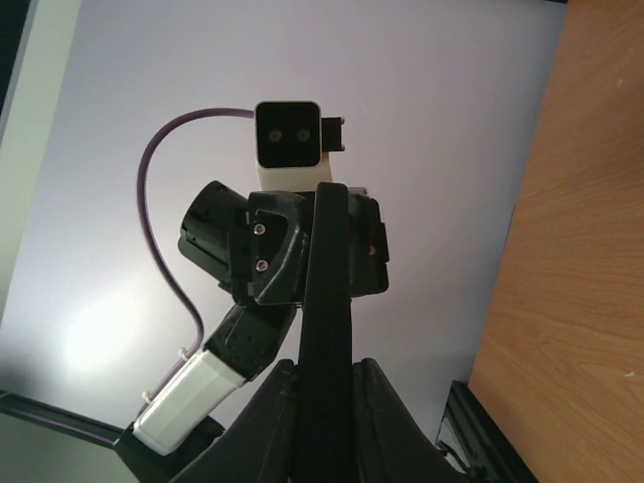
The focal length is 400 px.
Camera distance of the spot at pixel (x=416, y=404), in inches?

28.7

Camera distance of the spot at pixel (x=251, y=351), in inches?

13.7

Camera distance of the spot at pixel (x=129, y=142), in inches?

31.1

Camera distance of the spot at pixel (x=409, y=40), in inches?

28.8

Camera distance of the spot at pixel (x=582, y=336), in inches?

14.4

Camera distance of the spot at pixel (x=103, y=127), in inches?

31.4

